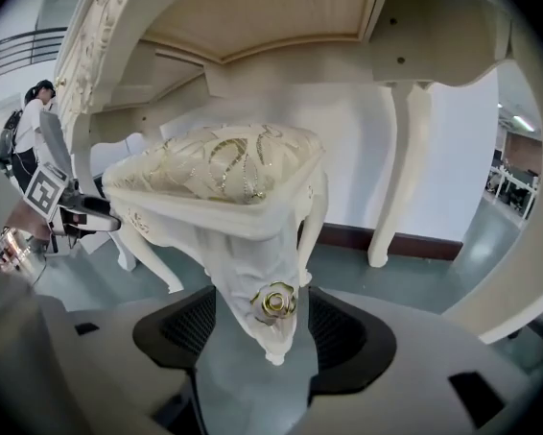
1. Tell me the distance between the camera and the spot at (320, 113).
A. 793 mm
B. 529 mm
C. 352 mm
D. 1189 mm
C.
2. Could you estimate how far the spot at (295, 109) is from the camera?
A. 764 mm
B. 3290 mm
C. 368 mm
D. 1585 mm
C.
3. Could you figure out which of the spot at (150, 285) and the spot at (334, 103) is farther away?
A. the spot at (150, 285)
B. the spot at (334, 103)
A.
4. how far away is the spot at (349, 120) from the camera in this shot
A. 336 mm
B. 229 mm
A.
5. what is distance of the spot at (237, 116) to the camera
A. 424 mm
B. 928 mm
A.
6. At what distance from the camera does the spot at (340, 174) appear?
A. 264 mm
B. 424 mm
B.
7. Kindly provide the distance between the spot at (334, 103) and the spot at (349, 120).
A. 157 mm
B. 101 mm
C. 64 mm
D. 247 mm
C.
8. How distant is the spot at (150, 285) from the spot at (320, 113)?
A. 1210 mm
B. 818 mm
B.
